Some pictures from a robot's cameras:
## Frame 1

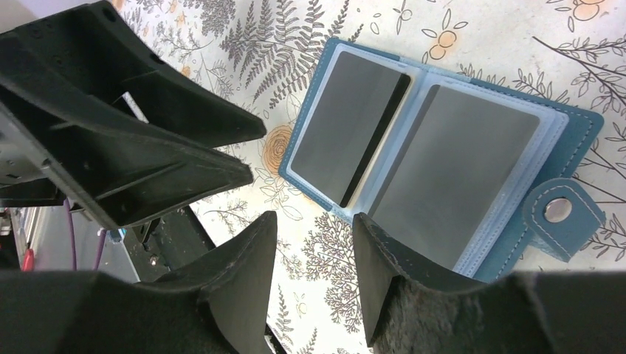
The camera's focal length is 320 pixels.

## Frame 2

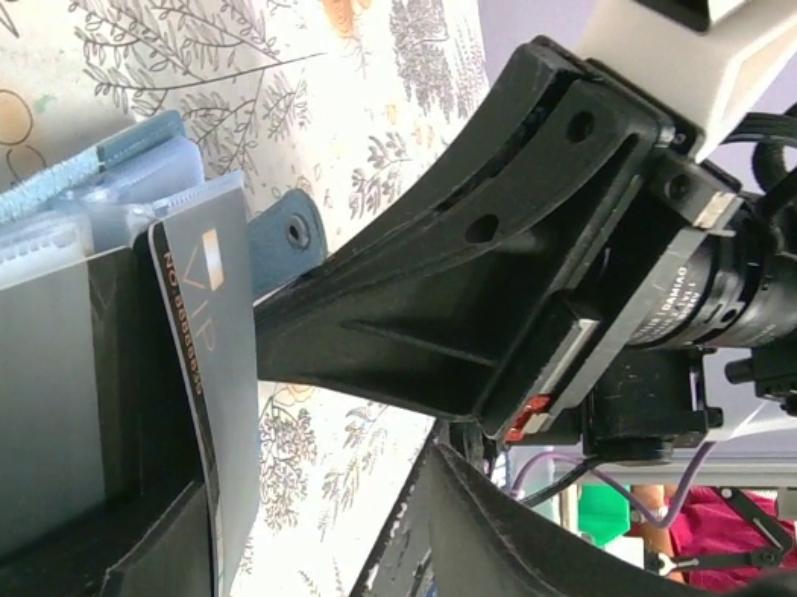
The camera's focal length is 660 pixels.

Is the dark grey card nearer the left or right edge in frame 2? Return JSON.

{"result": "left"}

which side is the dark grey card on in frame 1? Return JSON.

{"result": "right"}

